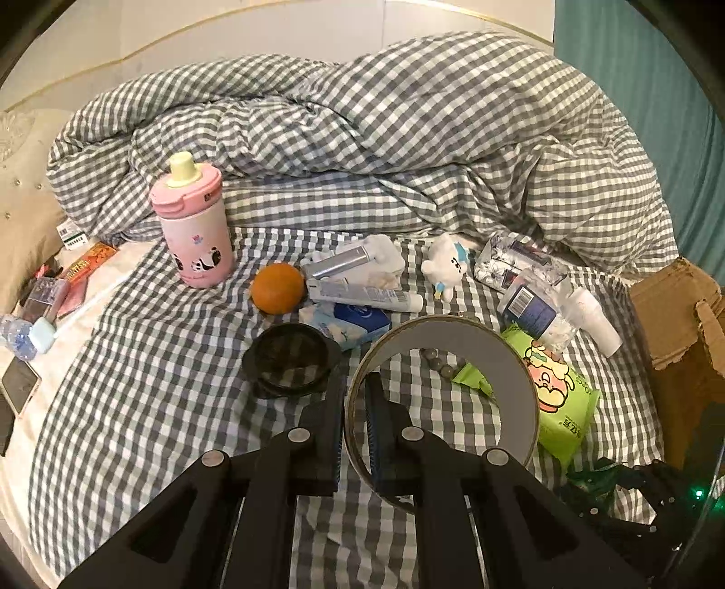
Of the surface at 337,214 and the surface at 131,389, nearest the camera position is the surface at 131,389.
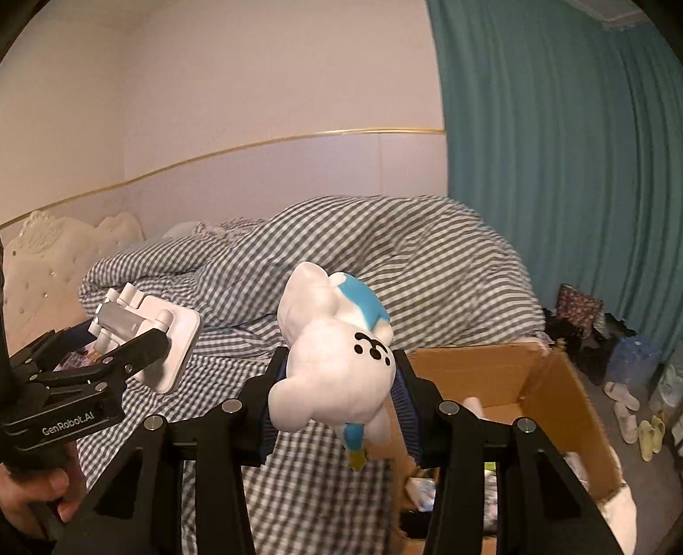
Of the surface at 521,224 and the surface at 392,117, nearest the camera position is the surface at 392,117.
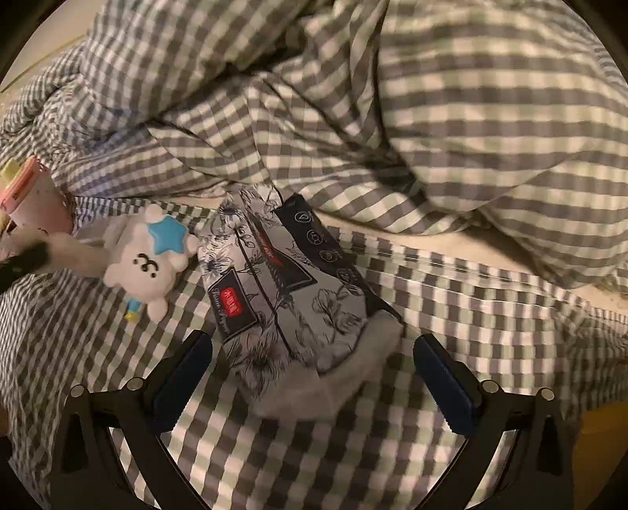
Of the surface at 196,310 and the surface at 195,339, nearest the camera position is the surface at 195,339.
